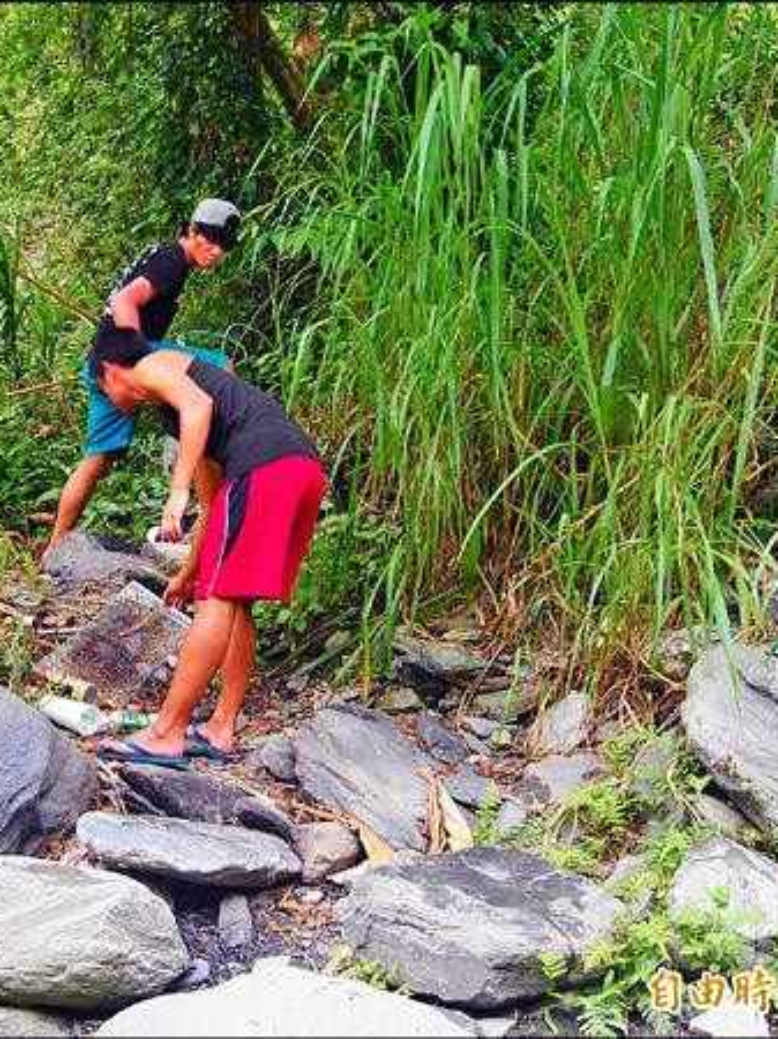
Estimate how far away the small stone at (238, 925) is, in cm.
342.2
